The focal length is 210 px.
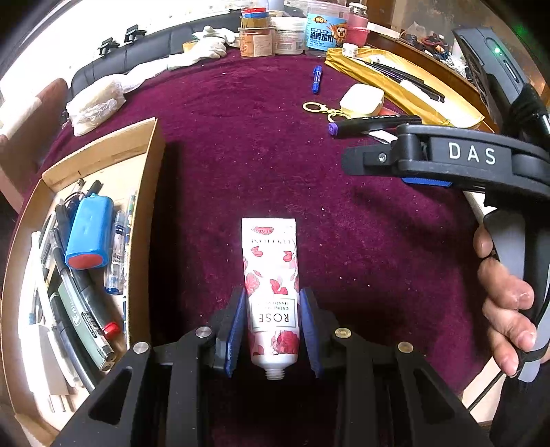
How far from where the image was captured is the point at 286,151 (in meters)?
0.190

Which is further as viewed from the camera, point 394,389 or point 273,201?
point 273,201

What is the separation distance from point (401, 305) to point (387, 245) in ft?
0.155

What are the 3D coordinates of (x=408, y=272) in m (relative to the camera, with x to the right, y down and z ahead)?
(0.104, 0.026, 0.134)

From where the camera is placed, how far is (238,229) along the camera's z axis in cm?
14.9

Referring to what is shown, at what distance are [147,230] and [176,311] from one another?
6.0 centimetres

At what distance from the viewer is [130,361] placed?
5.4 centimetres

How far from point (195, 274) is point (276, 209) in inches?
2.97

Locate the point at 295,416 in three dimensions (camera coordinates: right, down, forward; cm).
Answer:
(1.4, 10.6, 9.1)

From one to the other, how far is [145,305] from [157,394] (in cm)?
6.5

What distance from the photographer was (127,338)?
0.242ft

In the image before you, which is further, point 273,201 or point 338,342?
point 273,201

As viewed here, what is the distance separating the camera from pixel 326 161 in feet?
0.606

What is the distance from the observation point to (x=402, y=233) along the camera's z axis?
0.150m

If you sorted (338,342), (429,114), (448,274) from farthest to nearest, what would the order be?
(429,114), (448,274), (338,342)

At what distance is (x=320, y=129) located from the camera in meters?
0.210

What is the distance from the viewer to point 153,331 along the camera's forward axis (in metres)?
0.112
